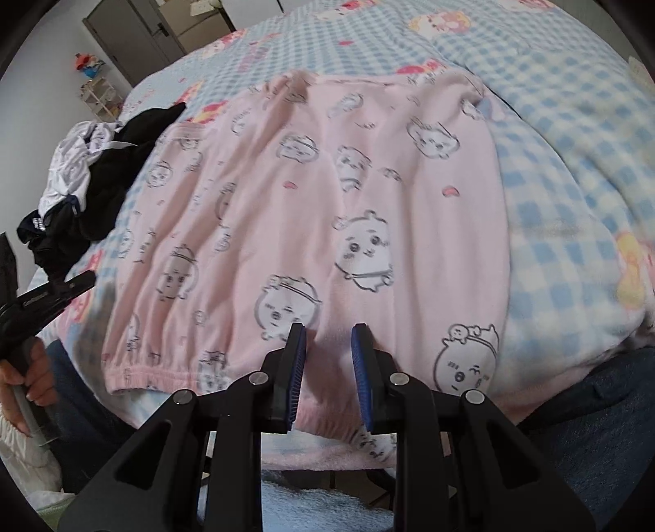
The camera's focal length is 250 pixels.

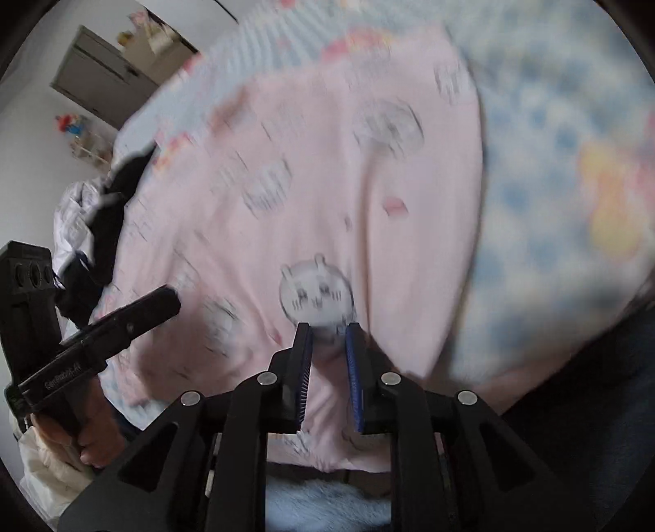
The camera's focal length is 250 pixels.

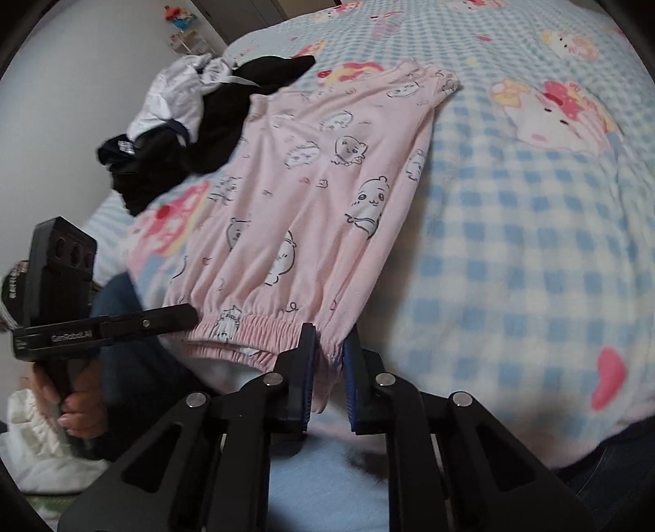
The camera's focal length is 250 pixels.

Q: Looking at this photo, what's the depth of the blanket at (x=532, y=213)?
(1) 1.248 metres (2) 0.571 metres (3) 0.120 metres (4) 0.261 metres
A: (3) 0.120 metres
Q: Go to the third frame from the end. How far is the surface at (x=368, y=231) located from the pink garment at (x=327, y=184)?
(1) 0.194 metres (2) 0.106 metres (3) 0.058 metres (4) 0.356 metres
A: (3) 0.058 metres
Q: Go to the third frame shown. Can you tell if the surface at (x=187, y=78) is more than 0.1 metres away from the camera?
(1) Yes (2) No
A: (1) Yes
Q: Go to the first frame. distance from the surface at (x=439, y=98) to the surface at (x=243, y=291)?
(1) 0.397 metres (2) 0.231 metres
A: (2) 0.231 metres
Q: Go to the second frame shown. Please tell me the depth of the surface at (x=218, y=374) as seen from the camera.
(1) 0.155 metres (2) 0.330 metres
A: (1) 0.155 metres
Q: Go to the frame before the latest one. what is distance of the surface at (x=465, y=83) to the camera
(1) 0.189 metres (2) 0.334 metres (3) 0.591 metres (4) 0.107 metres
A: (4) 0.107 metres
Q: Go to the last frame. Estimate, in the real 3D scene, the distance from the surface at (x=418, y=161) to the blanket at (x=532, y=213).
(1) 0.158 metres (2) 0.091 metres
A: (2) 0.091 metres
